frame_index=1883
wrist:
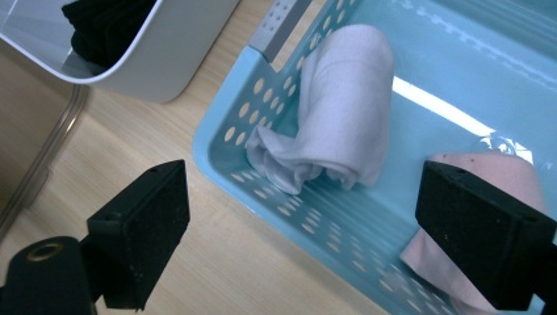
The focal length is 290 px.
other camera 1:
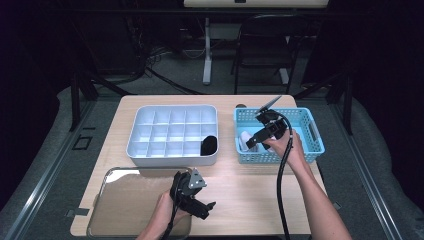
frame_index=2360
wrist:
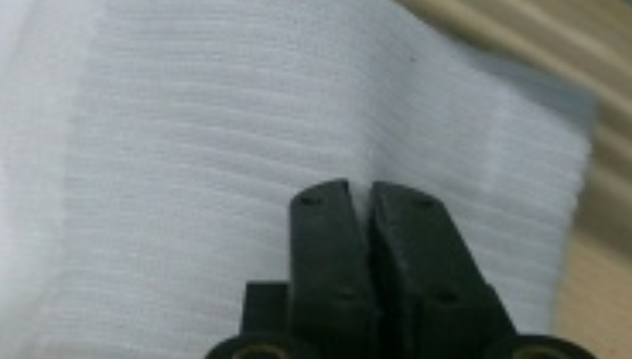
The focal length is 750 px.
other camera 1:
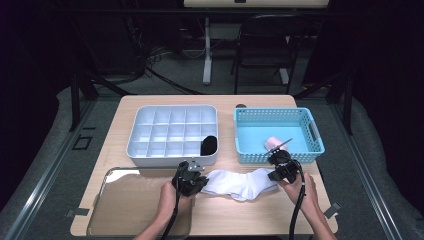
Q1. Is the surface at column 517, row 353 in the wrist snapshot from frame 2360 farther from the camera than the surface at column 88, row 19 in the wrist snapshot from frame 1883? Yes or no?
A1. no

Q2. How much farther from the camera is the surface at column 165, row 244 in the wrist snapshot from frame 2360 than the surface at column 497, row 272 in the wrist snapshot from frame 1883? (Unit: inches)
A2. 2.3 inches

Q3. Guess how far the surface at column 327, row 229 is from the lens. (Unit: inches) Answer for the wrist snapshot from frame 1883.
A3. 6.6 inches

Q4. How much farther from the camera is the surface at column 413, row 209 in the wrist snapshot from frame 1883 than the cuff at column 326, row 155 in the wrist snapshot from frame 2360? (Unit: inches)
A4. 3.1 inches

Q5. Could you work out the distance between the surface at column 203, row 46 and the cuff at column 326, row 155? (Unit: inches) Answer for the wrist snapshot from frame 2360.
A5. 1.1 inches

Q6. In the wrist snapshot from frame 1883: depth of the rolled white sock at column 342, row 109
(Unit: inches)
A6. 5.4 inches

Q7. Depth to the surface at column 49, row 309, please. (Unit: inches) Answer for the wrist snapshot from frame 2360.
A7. 5.1 inches

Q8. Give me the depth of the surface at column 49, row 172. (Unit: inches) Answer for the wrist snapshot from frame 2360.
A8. 5.1 inches

